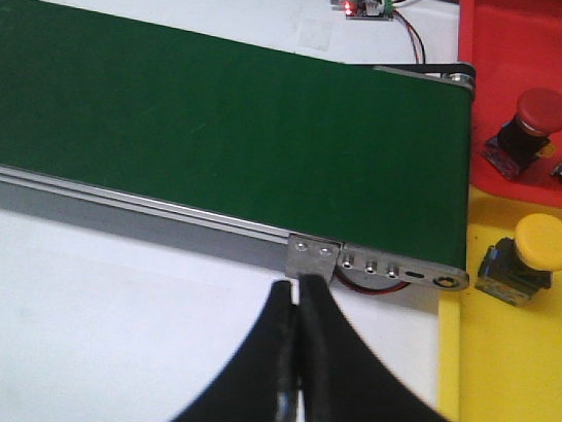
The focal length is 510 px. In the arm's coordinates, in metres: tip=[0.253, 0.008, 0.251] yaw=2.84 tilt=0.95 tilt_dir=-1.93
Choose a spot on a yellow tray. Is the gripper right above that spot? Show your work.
Yellow tray: pixel (535, 368)
Spot straight below the gripper: below the image
Offset right in the image ≈ 0.175 m
Offset up in the image ≈ 0.046 m
Image right, in the arm's axes = (cos(yaw), sin(yaw)) = (cos(2.84), sin(2.84)) = (-0.955, 0.297)
Image up, in the arm's axes = (-sin(yaw), cos(yaw)) = (-0.297, -0.955)
Move = offset right × image right + offset up × image up = 0.175 × (-0.955, 0.297) + 0.046 × (-0.297, -0.955) = (-0.181, 0.008) m
Target = tip + move = (0.253, 0.008) + (-0.181, 0.008) = (0.072, 0.016) m
Distance to move = √((-0.181)² + 0.008²) = 0.181 m
Lined up (within 0.02 m)? 0.181 ≥ 0.02, so no
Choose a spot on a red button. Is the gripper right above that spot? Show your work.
Red button: pixel (541, 108)
Spot straight below the gripper: below the image
Offset right in the image ≈ 0.183 m
Offset up in the image ≈ 0.203 m
Image right, in the arm's axes = (cos(yaw), sin(yaw)) = (cos(2.84), sin(2.84)) = (-0.955, 0.297)
Image up, in the arm's axes = (-sin(yaw), cos(yaw)) = (-0.297, -0.955)
Move = offset right × image right + offset up × image up = 0.183 × (-0.955, 0.297) + 0.203 × (-0.297, -0.955) = (-0.235, -0.140) m
Target = tip + move = (0.253, 0.008) + (-0.235, -0.140) = (0.018, -0.132) m
Distance to move = √((-0.235)² + (-0.140)²) = 0.274 m
Lined up (within 0.02 m)? 0.274 ≥ 0.02, so no
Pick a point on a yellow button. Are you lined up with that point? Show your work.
Yellow button: pixel (547, 245)
Spot straight below the gripper: below the image
Offset right in the image ≈ 0.161 m
Offset up in the image ≈ 0.099 m
Image right, in the arm's axes = (cos(yaw), sin(yaw)) = (cos(2.84), sin(2.84)) = (-0.955, 0.297)
Image up, in the arm's axes = (-sin(yaw), cos(yaw)) = (-0.297, -0.955)
Move = offset right × image right + offset up × image up = 0.161 × (-0.955, 0.297) + 0.099 × (-0.297, -0.955) = (-0.183, -0.047) m
Target = tip + move = (0.253, 0.008) + (-0.183, -0.047) = (0.070, -0.039) m
Distance to move = √((-0.183)² + (-0.047)²) = 0.189 m
Lined up (within 0.02 m)? 0.189 ≥ 0.02, so no
